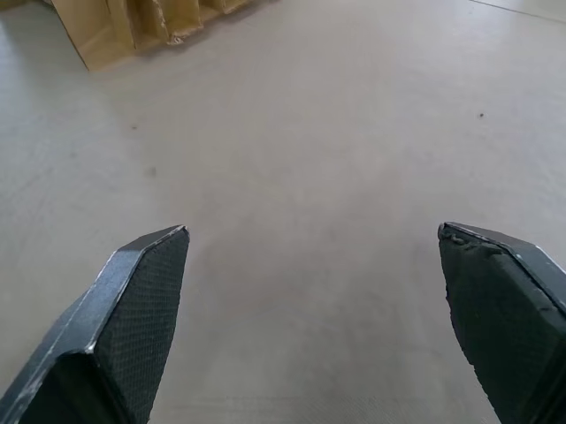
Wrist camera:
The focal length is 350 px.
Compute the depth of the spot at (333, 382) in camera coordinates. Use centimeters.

Approximately 9.4cm.

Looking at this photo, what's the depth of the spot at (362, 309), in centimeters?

Approximately 10.6cm.

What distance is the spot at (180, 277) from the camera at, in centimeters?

Approximately 9.1cm.

